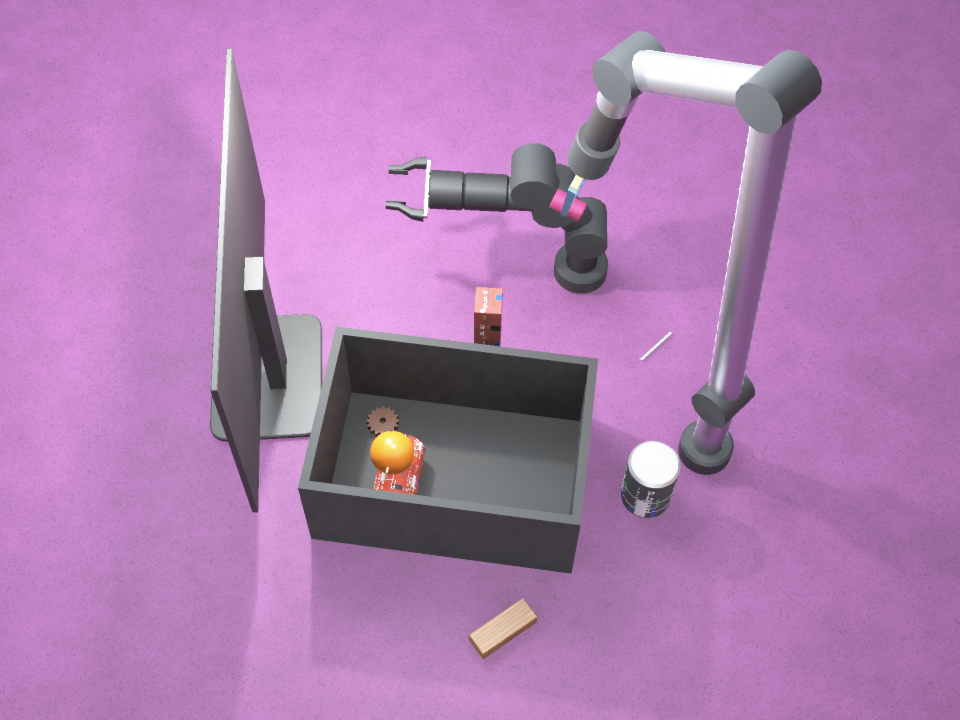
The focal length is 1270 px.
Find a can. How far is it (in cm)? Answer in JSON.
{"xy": [650, 479], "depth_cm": 178.0}
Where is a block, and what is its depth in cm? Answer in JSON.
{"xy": [502, 628], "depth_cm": 175.5}
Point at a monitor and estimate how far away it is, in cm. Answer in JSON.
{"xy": [254, 316], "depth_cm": 179.1}
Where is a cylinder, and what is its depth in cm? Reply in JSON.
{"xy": [573, 209], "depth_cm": 175.4}
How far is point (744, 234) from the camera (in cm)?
147.0
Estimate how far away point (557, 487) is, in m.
1.891
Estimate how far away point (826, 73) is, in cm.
233.4
